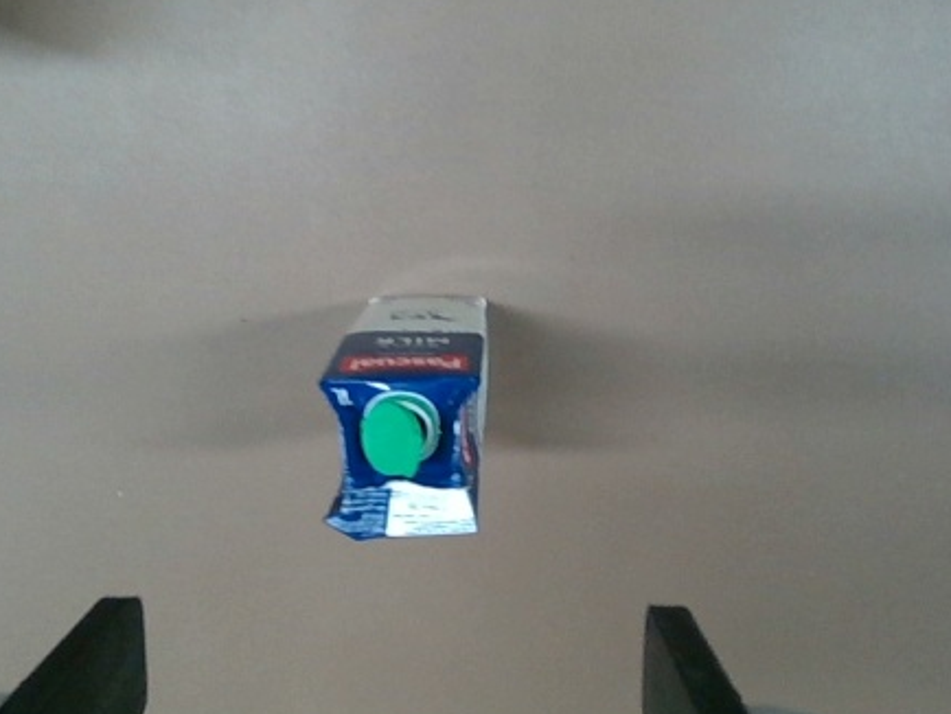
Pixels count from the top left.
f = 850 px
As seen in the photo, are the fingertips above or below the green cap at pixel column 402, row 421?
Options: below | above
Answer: below
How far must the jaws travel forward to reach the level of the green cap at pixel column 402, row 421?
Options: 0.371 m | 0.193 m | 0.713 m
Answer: 0.193 m
